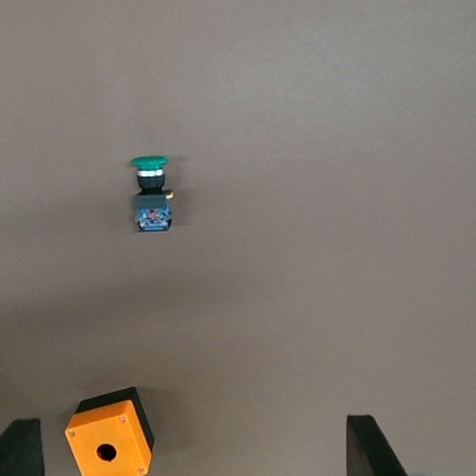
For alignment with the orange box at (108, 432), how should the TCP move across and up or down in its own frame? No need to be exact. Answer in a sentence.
The in-plane displacement from the gripper axis to the orange box at (108, 432) amounts to 12cm left and 20cm down.

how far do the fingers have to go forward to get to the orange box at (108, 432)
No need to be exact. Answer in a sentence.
Along where the gripper points, the separation between its tips and the orange box at (108, 432) is 38cm.

